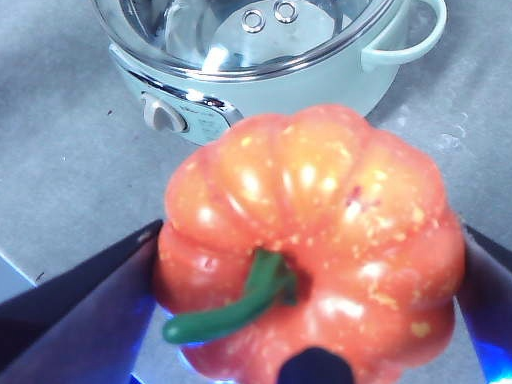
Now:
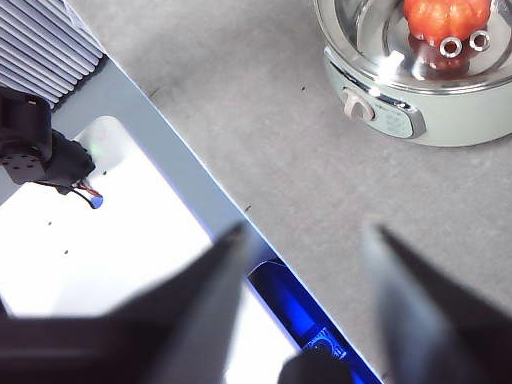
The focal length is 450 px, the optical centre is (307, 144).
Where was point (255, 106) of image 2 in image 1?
[46, 141]
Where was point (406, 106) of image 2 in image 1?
[220, 104]
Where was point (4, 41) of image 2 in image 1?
out of view
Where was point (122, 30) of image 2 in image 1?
out of view
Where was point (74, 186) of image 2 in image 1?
out of view
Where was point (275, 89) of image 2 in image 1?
[73, 117]
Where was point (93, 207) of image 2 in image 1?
out of view
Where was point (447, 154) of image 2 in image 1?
hidden
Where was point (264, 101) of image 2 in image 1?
[59, 134]
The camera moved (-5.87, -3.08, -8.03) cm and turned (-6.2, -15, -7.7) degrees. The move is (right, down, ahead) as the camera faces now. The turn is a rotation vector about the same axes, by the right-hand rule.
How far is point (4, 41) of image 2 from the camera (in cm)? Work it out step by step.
Same point in image 1: out of view, so can't triangulate
Estimated depth ≈ 143.5 cm
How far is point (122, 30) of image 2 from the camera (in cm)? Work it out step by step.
Same point in image 1: out of view, so can't triangulate
Estimated depth ≈ 67.3 cm
